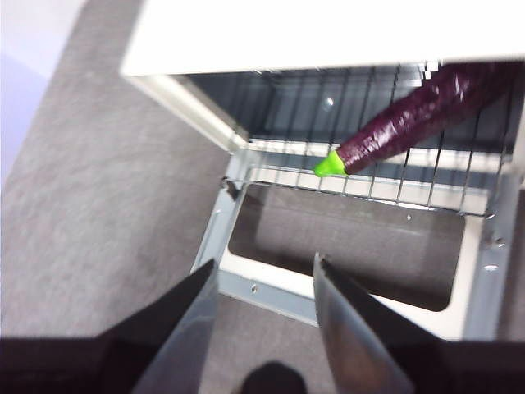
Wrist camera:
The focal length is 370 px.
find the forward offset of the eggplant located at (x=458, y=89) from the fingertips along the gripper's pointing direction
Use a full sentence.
Projected onto the approach axis, the distance from the fingertips to the eggplant comes to 14.4 cm.
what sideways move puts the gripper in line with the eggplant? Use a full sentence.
Centering the tool tip on the eggplant calls for a sideways translation of 12.8 cm to the right.
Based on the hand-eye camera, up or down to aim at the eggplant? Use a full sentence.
To line up on the eggplant, the camera view shows the gripper should go up.
